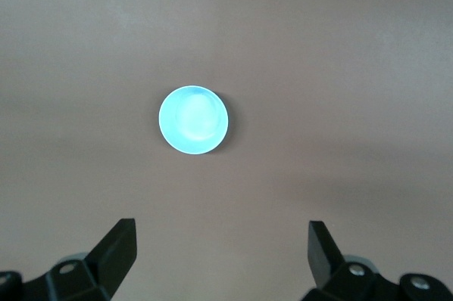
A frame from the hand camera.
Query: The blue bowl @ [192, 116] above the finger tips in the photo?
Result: yes
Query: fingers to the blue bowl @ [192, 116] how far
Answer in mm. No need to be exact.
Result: 390
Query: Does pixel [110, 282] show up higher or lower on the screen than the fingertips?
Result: lower
